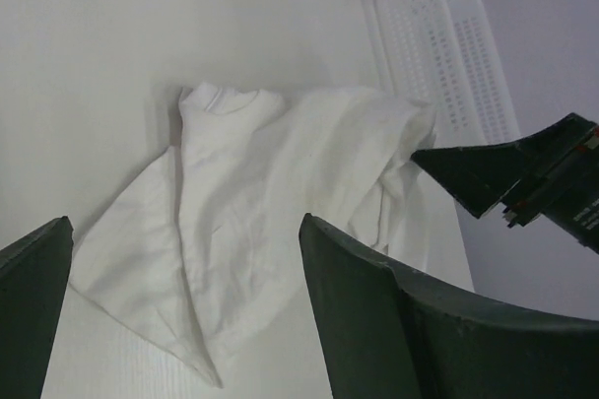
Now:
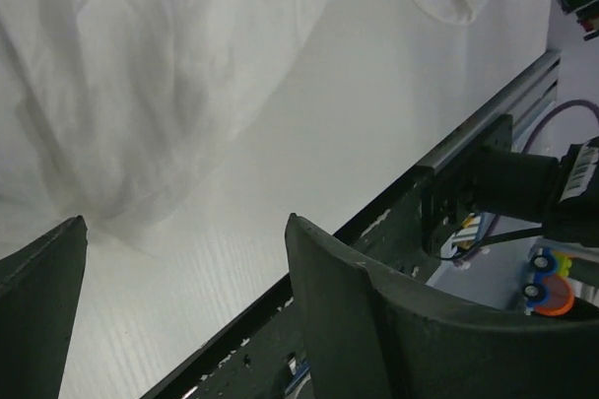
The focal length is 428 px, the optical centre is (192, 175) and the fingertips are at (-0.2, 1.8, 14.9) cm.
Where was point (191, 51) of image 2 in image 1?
[260, 259]
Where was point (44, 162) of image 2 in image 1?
[183, 305]
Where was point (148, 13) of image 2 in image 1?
[244, 238]
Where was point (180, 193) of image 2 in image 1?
[246, 334]
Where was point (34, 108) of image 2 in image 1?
[183, 273]
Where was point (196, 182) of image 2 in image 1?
[255, 332]
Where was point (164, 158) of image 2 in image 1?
[241, 311]
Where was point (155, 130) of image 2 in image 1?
[239, 295]
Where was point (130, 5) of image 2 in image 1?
[235, 234]
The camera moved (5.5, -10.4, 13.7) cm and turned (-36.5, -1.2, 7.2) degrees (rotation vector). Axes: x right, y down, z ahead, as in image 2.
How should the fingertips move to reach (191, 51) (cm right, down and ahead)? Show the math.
In image 1: (260, 259)
Lens distortion: small
Corrected for the turn = (260, 259) rotated by (36.5, 1.2, -7.2) degrees = (268, -39)
Shift in y = -39 - 51 = -90 px
Pixels from centre = -39 - 175 = -214 px
Depth = (focal length · move down - pixels from centre · move ahead) / shift = (428 · (-10.4) - (-214) · 13.7) / (-90) = (-4451.2 - (-2931.8)) / (-90) = -1519.4 / (-90) = 16.9 cm
Right of the camera = (x - centre x) · depth / focal length = (191 - 192) · 16.9 / 428 = 0.0 cm
Down from the camera = (y - centre y) · depth / focal length = (51 - 175) · 16.9 / 428 = -4.9 cm
Offset = (right, down, depth) - fingertips = (0.0, -4.9, 16.9) - (-0.2, 1.8, 14.9) = (0.2, -6.7, 2.0) cm
Would the fingertips close on that exact spot? no
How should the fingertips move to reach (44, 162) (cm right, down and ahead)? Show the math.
In image 1: (183, 305)
Lens distortion: small
Corrected for the turn = (183, 305) rotated by (36.5, 1.2, -7.2) degrees = (191, 23)
Shift in x = 191 - 44 = 147 px
Pixels from centre = 191 - 192 = -1 px
Depth = (focal length · move right - pixels from centre · move ahead) / shift = (428 · 5.5 - (-1) · 13.7) / 147 = (2354 - (-13.7)) / 147 = 2367.7 / 147 = 16.1 cm
Right of the camera = (x - centre x) · depth / focal length = (44 - 192) · 16.1 / 428 = -5.6 cm
Down from the camera = (y - centre y) · depth / focal length = (162 - 175) · 16.1 / 428 = -0.5 cm
Offset = (right, down, depth) - fingertips = (-5.6, -0.5, 16.1) - (-0.2, 1.8, 14.9) = (-5.4, -2.3, 1.2) cm
Would the fingertips close on that exact spot? no
